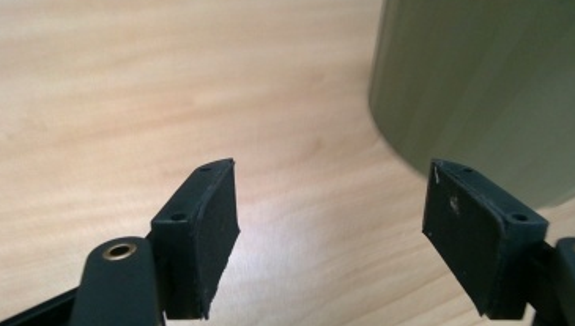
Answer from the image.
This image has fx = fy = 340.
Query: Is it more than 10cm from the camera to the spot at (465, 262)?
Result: no
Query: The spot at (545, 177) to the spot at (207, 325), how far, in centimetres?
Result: Just about 18.4cm.
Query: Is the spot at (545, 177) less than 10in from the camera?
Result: yes
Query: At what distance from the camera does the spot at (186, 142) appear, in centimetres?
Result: 21.7cm or so.
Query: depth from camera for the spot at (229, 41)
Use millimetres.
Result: Its depth is about 281mm.
